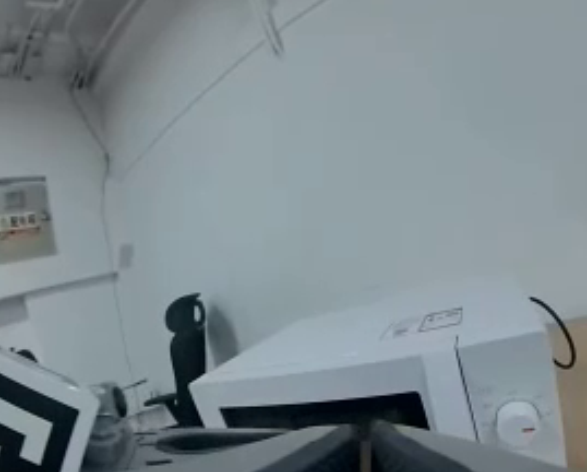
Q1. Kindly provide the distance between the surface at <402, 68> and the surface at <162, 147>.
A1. about 59.2 inches

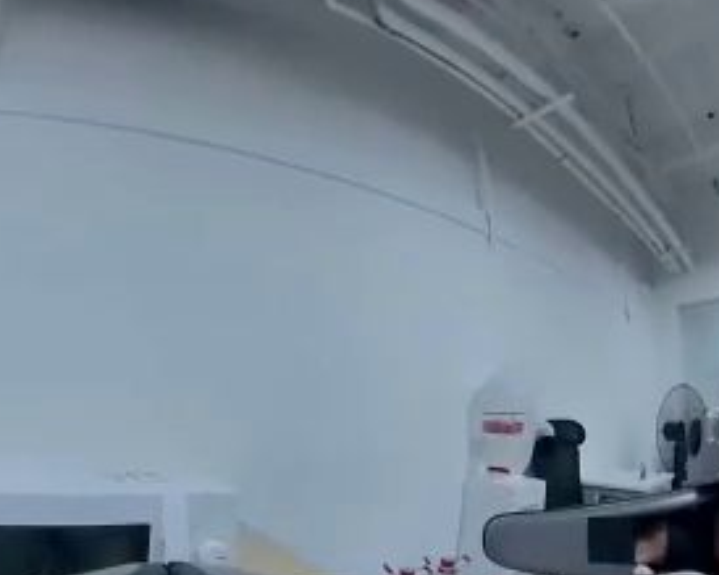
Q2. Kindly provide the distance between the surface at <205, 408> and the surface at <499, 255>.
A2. about 85.5 inches

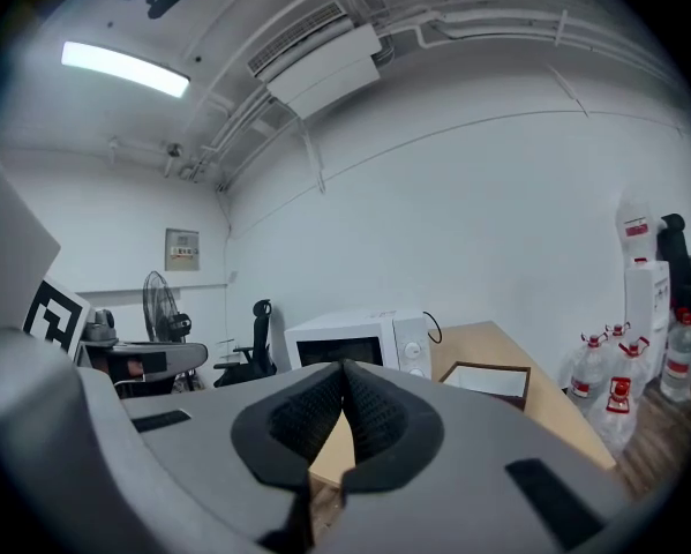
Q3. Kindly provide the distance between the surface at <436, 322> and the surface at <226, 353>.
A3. about 105.5 inches

